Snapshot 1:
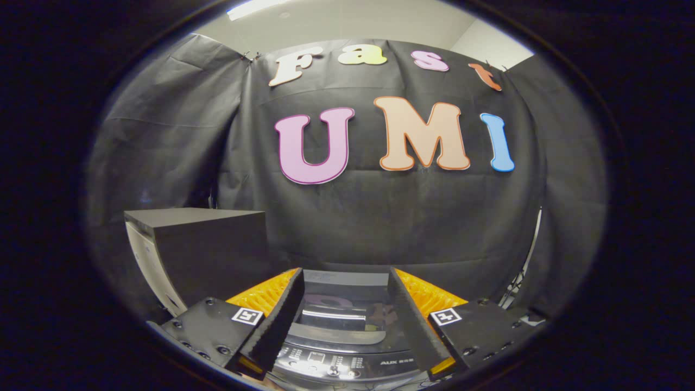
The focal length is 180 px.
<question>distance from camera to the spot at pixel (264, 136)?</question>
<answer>~24.1 inches.</answer>
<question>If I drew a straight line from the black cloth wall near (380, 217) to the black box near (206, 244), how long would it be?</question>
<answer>~19.3 inches.</answer>
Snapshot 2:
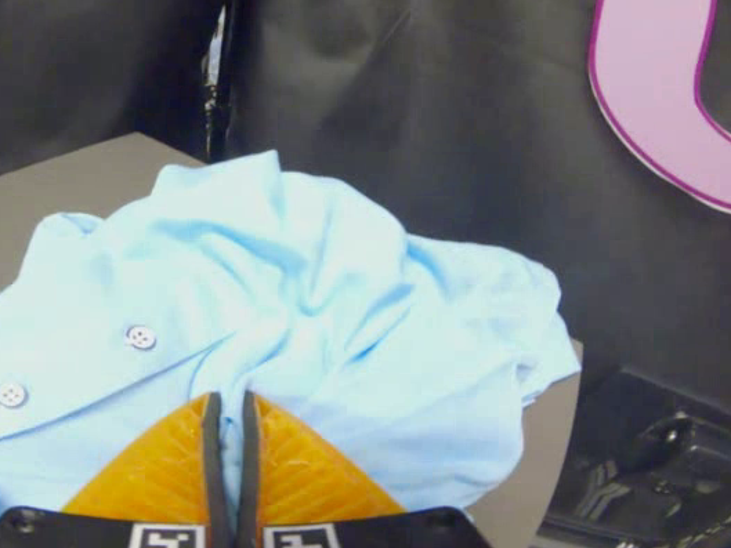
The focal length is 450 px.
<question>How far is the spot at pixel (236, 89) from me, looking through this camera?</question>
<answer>~16.8 inches.</answer>
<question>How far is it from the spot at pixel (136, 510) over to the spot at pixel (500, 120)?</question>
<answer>~16.9 inches.</answer>
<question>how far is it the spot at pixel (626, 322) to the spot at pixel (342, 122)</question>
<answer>~15.6 inches.</answer>
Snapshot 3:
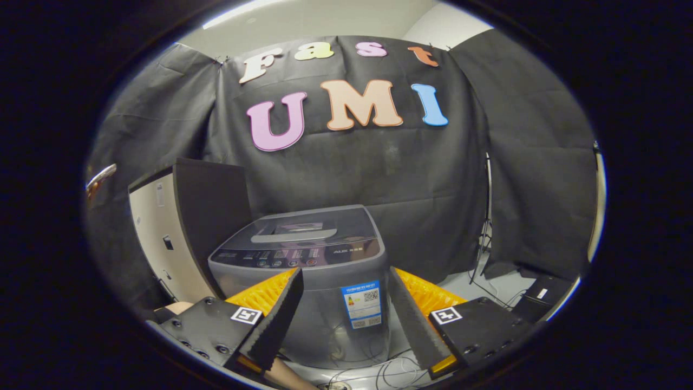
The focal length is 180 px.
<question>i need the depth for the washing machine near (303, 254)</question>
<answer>~10.9 inches.</answer>
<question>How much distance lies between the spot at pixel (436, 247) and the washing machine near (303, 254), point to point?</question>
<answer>~29.3 inches.</answer>
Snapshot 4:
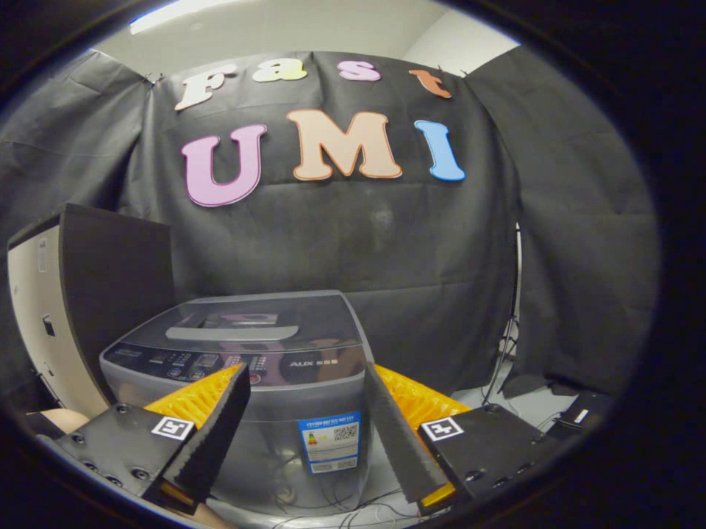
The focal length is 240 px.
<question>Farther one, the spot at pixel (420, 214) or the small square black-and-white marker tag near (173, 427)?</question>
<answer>The spot at pixel (420, 214).</answer>
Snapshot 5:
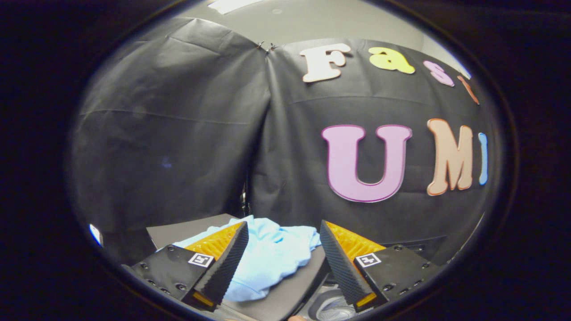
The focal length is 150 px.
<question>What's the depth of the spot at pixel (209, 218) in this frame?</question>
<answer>~16.1 inches.</answer>
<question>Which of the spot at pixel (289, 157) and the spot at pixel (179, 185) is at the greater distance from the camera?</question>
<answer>The spot at pixel (289, 157).</answer>
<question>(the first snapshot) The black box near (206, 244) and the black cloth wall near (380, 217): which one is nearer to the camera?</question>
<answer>The black box.</answer>
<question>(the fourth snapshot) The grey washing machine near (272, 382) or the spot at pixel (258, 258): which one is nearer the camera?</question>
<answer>The grey washing machine near (272, 382).</answer>
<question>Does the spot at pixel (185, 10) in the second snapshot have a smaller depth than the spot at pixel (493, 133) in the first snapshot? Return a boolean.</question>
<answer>True</answer>
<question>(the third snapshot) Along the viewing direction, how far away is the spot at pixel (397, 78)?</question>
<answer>~25.3 inches.</answer>
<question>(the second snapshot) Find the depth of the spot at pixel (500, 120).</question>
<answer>~15.6 inches.</answer>
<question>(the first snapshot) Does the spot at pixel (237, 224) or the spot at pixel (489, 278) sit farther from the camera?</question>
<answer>The spot at pixel (489, 278).</answer>
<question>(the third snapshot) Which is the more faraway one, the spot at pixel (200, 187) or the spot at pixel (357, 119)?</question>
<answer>The spot at pixel (357, 119).</answer>
